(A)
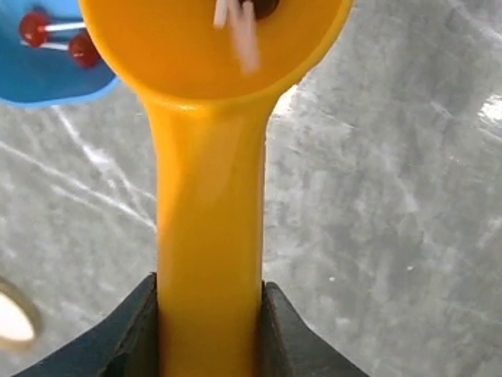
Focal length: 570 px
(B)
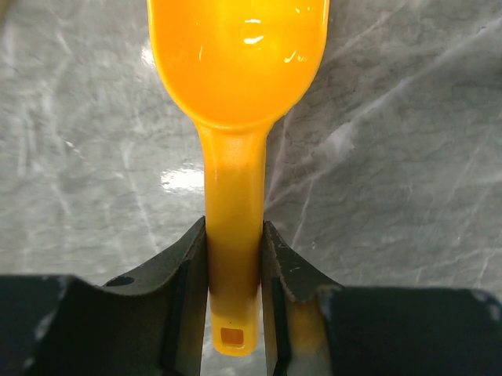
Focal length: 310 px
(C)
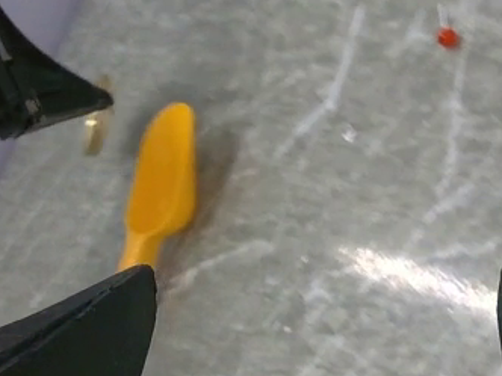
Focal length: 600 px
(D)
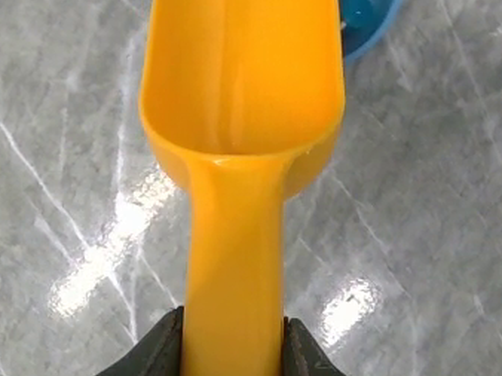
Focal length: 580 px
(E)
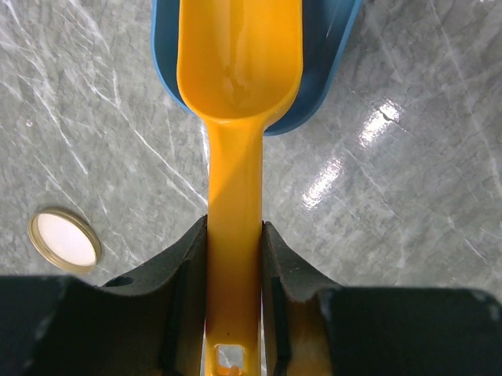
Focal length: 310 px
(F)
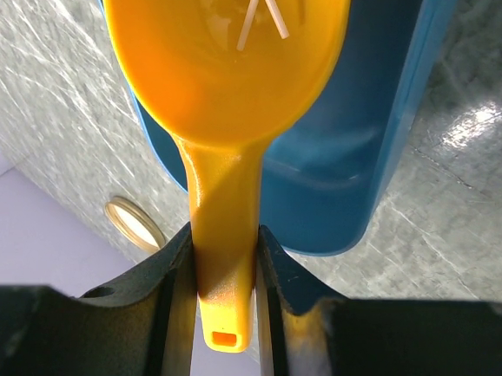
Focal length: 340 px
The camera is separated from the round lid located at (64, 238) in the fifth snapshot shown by 342 millimeters.
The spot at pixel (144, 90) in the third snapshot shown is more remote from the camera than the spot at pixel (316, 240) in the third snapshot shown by 220 millimeters.
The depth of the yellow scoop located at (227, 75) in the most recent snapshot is 102 millimeters.
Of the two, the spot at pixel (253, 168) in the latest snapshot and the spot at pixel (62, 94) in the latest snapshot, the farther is the spot at pixel (62, 94) in the latest snapshot.
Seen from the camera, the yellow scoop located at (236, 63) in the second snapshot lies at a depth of 108 millimeters.
